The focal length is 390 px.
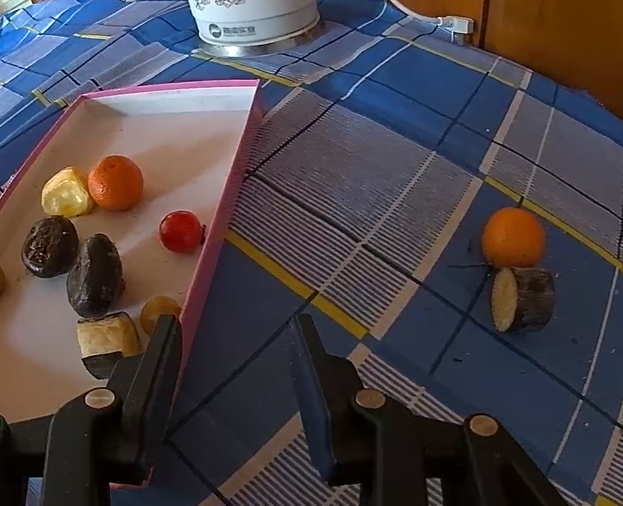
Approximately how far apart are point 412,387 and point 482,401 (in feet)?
0.135

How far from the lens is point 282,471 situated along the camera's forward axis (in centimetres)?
16.3

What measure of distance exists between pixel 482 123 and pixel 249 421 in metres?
0.294

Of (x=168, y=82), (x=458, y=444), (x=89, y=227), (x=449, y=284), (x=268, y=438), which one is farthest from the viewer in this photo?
(x=168, y=82)

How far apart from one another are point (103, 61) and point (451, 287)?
46.3 centimetres

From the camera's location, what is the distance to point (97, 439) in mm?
61

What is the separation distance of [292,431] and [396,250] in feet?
0.400

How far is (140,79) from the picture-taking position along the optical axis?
36.9 cm

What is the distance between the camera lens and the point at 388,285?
8.76 inches

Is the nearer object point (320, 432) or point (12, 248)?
point (320, 432)

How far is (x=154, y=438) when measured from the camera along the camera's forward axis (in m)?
0.071

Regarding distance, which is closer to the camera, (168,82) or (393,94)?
(393,94)

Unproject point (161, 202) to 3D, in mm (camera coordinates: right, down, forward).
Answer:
(-105, -35, 256)

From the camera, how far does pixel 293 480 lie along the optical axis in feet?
0.528

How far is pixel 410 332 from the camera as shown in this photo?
0.678ft

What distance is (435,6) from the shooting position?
0.402m

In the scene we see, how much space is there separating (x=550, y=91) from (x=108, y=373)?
461mm

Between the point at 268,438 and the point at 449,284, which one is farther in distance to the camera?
the point at 449,284

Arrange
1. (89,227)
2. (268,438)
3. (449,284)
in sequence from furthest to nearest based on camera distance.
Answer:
(89,227) → (449,284) → (268,438)

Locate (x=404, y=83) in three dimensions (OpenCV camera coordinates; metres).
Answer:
(0.093, -0.155, 0.334)

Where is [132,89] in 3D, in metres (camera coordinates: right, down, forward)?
(-0.160, -0.150, 0.305)

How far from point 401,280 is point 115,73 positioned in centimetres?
38.7

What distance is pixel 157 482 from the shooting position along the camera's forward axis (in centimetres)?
15.7
